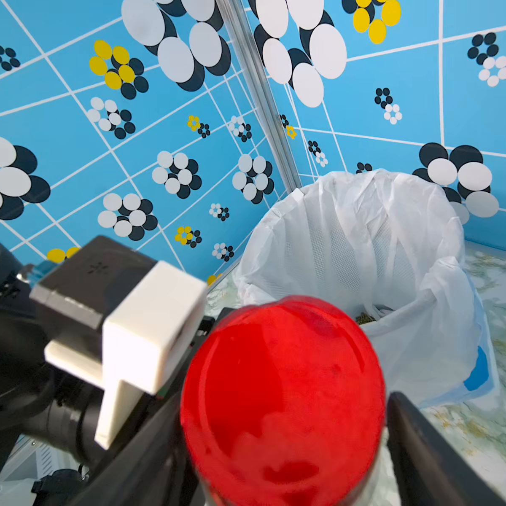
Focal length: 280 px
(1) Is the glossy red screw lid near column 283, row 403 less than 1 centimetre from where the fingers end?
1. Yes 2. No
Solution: 2. No
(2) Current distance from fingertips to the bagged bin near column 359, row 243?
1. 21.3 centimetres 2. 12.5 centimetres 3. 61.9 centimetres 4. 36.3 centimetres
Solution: 4. 36.3 centimetres
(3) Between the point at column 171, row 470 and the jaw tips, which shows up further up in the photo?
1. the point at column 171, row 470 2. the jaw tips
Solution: 2. the jaw tips
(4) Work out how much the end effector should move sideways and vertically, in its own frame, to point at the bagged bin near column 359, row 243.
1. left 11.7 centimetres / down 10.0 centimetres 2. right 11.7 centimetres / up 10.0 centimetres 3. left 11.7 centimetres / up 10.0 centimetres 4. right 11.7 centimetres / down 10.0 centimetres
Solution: 4. right 11.7 centimetres / down 10.0 centimetres
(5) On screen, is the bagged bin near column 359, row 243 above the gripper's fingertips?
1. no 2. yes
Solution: 2. yes
